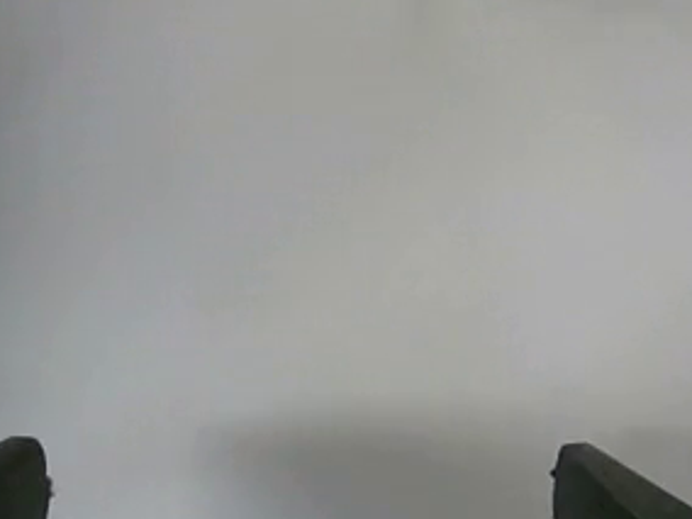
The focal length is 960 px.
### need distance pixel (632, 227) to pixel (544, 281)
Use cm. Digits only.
3

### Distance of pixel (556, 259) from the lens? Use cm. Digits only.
32

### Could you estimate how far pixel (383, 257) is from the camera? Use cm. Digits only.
33

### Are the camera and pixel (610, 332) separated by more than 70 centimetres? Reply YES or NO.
NO

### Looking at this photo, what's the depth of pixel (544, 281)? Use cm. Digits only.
32

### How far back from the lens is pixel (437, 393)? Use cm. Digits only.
33

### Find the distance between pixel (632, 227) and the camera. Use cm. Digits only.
32

